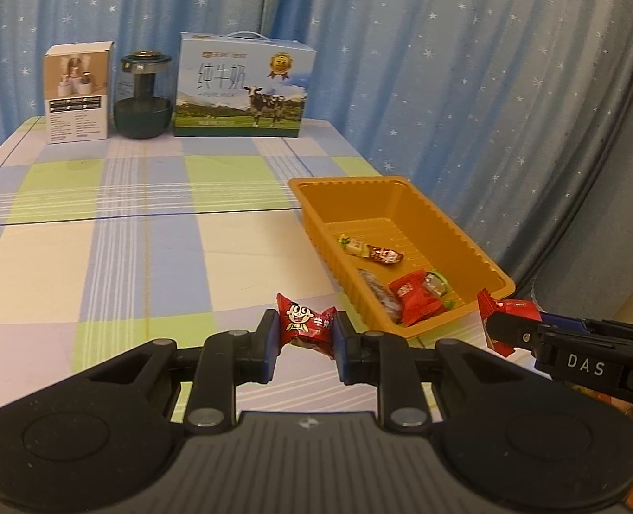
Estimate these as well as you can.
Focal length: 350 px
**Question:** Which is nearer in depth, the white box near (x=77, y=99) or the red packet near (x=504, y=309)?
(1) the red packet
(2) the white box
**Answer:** (1) the red packet

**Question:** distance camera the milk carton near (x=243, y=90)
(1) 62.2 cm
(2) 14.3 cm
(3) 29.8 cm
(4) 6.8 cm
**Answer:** (1) 62.2 cm

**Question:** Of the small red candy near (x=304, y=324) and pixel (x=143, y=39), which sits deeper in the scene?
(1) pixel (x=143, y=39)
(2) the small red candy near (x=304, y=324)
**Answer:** (1) pixel (x=143, y=39)

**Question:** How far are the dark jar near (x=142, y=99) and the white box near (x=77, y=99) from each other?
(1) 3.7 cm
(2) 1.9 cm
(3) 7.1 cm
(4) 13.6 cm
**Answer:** (4) 13.6 cm

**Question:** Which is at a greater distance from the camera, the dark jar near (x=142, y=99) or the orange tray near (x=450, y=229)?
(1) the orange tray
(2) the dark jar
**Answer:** (2) the dark jar

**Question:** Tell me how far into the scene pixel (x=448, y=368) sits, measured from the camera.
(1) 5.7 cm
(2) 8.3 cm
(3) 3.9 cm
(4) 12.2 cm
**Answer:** (2) 8.3 cm

